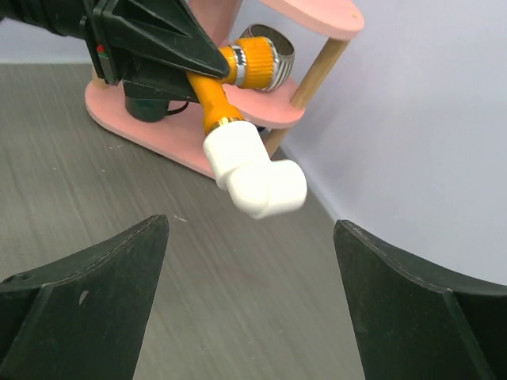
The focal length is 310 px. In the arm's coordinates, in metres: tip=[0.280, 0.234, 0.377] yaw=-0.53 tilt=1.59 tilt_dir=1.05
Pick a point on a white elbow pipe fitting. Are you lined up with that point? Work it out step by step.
White elbow pipe fitting: at (264, 188)
Where the gripper would land, going straight down: (143, 369)
Error right in the picture: about 0.012 m
Error up in the picture: about 0.035 m
Picture right, in the arm's axes = (cos(yaw), sin(yaw)) = (cos(-0.53), sin(-0.53)) = (0.863, -0.506)
Picture up, in the arm's axes = (-sin(yaw), cos(yaw)) = (0.506, 0.863)
Move = error right * picture right + error up * picture up = 0.012 * (0.863, -0.506) + 0.035 * (0.506, 0.863) = (0.028, 0.024) m
New position = tip + move = (0.280, 0.234) + (0.028, 0.024) = (0.308, 0.258) m
Distance to move = sqrt(0.028^2 + 0.024^2) = 0.037 m
Lined up (within 0.02 m)? 0.037 >= 0.02, so no
